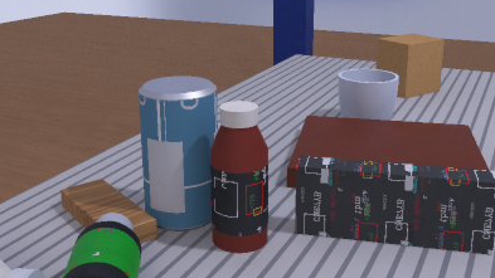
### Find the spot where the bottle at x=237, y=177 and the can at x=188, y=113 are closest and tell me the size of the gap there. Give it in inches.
approximately 0.4 inches

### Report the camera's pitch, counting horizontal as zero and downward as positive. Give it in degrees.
approximately 20 deg

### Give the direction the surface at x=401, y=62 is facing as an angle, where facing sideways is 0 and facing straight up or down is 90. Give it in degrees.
approximately 0 deg

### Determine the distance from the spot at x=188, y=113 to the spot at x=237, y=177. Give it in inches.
approximately 2.6 inches

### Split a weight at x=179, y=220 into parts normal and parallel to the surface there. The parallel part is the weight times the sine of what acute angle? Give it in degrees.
approximately 90 deg

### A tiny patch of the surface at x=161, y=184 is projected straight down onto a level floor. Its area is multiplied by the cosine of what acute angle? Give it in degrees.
approximately 90 deg

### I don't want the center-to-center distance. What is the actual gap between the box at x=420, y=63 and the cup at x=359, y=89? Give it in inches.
approximately 4.1 inches

